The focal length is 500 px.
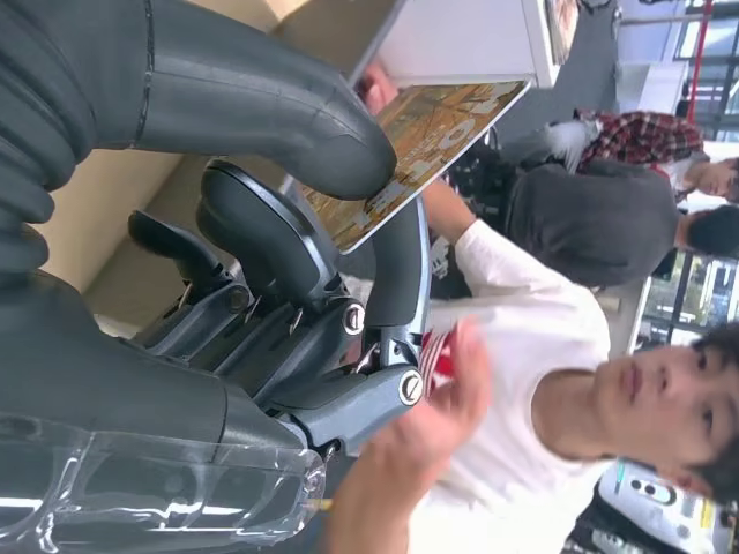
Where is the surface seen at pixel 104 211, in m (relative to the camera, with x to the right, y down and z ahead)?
(-0.221, -0.054, 0.421)

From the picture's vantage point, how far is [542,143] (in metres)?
1.943

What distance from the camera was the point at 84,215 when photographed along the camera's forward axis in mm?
410

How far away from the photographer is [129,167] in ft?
1.399

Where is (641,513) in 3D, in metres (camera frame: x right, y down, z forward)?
(0.855, 0.743, 1.516)

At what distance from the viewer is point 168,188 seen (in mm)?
430

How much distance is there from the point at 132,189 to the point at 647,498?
172.9 centimetres

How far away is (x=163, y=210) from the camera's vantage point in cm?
40.7

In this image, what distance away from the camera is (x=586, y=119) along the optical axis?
1985 millimetres

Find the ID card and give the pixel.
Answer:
[423, 141]

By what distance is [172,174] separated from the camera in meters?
0.448

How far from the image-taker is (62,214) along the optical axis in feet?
1.298
